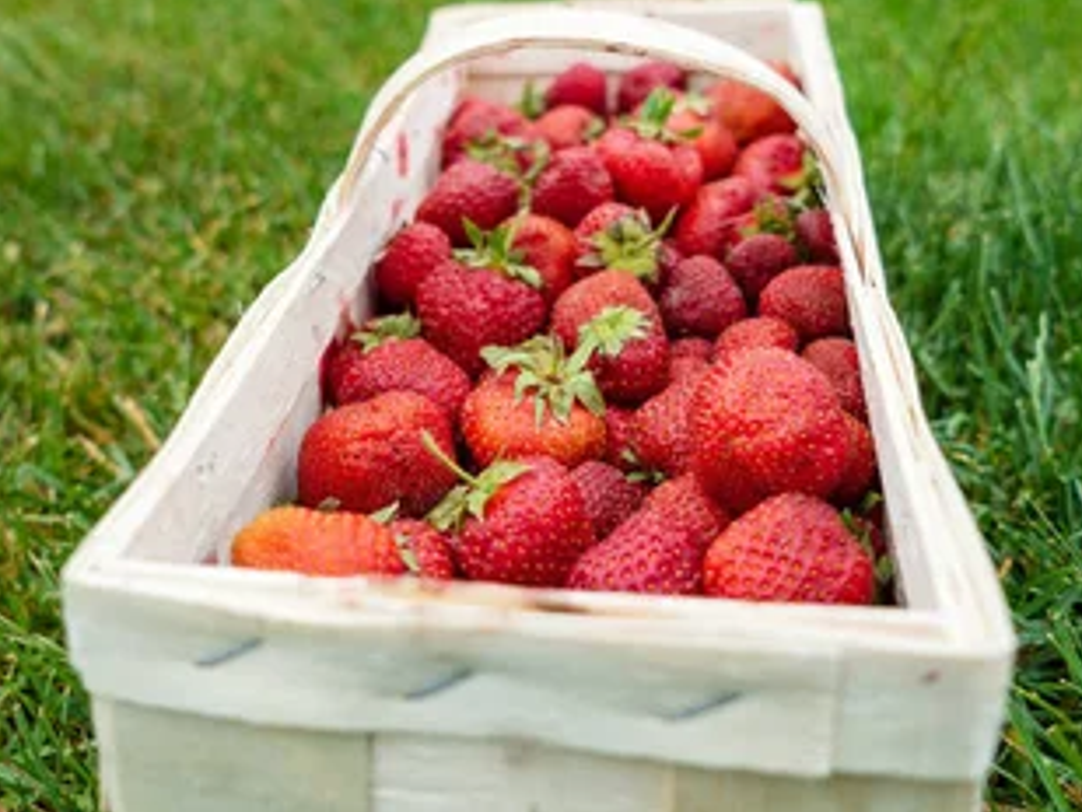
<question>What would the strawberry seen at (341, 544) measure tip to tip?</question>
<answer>around 4.8cm</answer>
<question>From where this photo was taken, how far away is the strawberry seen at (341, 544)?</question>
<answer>55.2cm.</answer>
